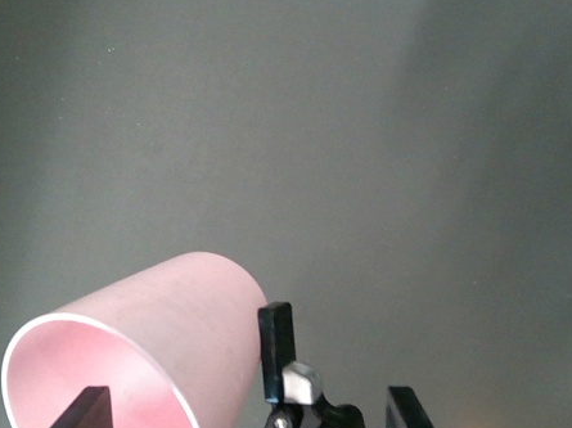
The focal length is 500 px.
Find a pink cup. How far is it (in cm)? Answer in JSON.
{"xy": [167, 336], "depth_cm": 16.1}
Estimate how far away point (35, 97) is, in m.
0.554
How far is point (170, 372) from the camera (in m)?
0.150
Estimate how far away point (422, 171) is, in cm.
54.0
